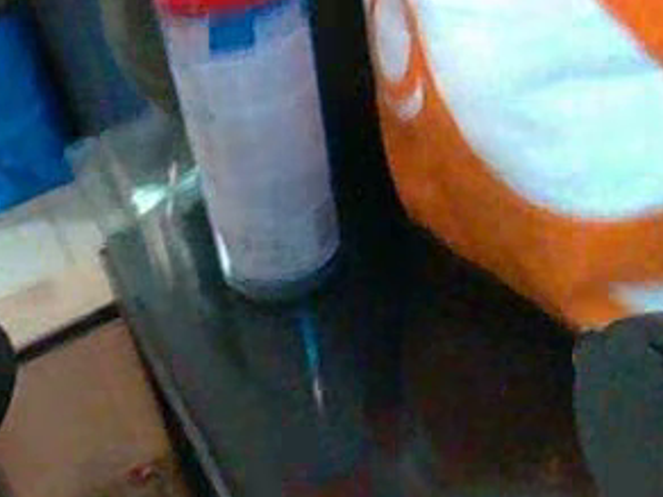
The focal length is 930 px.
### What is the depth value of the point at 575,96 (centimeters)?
Around 29.5 cm

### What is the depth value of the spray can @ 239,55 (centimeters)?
Around 35.4 cm

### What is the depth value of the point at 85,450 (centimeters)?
Around 76.1 cm

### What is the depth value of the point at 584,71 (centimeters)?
Around 29.0 cm

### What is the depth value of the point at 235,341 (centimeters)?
Around 43.3 cm

